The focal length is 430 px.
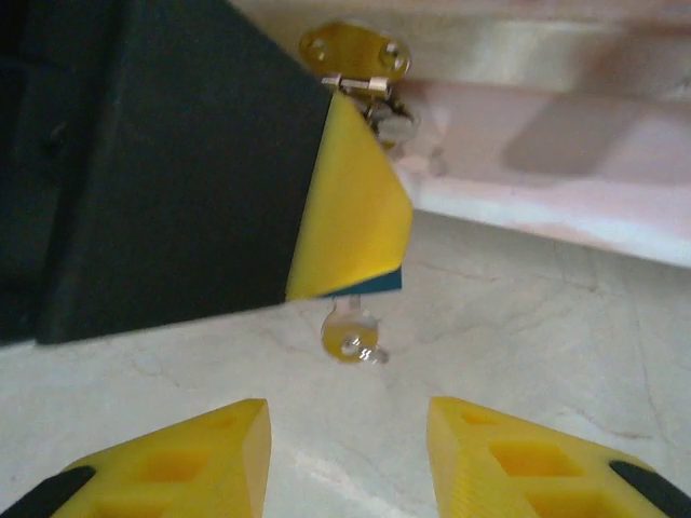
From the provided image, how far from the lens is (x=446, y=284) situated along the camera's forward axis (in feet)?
0.59

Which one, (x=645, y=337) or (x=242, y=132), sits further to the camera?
(x=645, y=337)

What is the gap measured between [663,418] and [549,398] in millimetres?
37

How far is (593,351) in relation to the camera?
0.16 metres

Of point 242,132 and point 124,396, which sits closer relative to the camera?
point 242,132

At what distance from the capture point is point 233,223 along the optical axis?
0.06 metres

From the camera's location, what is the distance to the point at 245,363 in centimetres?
20.4

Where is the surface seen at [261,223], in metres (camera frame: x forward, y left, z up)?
(0.065, 0.012, 0.006)

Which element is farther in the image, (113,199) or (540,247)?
(540,247)

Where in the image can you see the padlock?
[376, 283]

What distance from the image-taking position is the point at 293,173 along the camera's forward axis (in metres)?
0.07

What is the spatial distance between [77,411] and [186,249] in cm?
22.6

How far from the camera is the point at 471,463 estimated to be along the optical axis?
0.06 metres

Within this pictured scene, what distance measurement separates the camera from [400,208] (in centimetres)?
9.2

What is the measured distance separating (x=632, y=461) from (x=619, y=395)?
109mm

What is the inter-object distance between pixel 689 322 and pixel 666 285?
15 millimetres

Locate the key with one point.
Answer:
(351,341)

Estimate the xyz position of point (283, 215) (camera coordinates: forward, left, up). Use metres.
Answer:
(0.066, 0.009, 0.007)

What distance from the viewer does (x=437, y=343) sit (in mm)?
178
